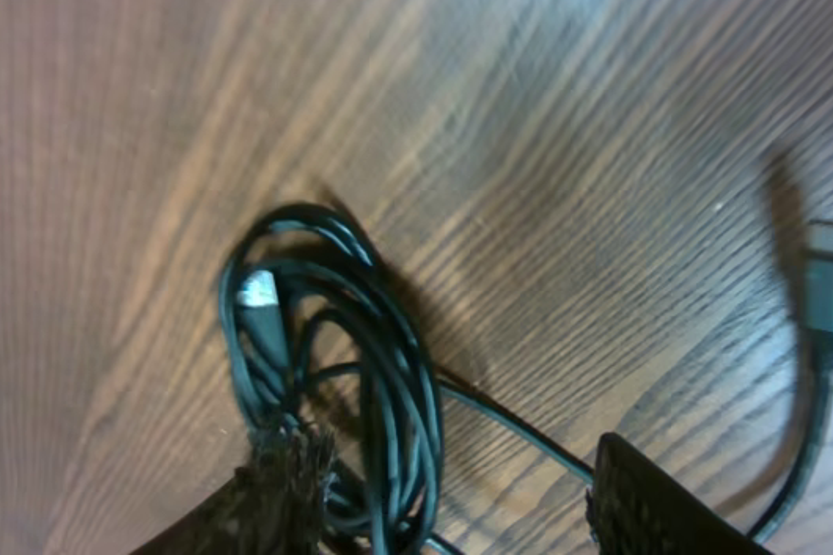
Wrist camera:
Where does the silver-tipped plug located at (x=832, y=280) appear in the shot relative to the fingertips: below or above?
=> above
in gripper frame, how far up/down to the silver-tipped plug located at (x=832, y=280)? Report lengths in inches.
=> up 1
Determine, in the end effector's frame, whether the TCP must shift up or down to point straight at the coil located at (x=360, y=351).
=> down
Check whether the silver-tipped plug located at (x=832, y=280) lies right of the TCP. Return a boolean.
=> true
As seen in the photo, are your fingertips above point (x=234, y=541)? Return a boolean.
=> true
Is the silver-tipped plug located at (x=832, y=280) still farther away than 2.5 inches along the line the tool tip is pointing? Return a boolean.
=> false
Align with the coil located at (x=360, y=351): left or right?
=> left
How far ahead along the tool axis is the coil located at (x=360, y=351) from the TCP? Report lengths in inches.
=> 3
